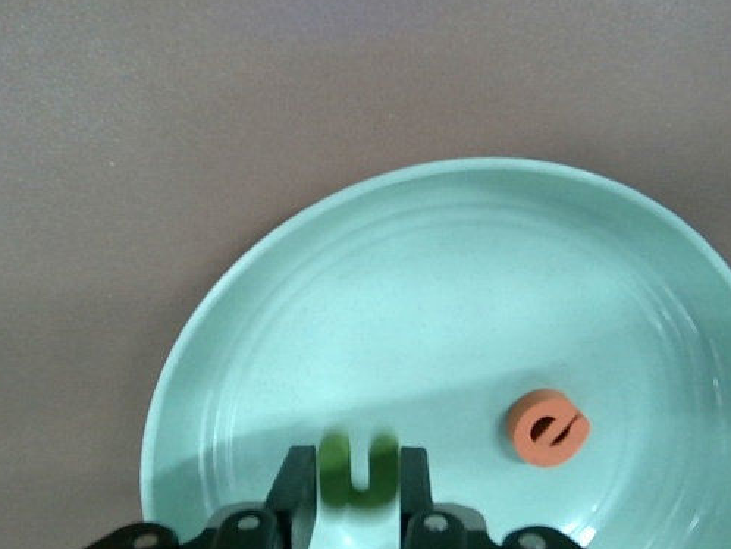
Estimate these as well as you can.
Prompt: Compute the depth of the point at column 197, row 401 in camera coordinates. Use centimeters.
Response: 16.9 cm

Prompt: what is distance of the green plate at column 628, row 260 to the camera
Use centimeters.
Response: 17.0 cm

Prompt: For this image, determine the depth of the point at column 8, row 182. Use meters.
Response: 0.171 m

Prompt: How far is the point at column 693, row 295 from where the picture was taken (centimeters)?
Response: 16.8 cm

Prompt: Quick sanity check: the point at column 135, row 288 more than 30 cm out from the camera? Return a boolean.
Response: false

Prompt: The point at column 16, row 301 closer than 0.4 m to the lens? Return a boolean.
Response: true

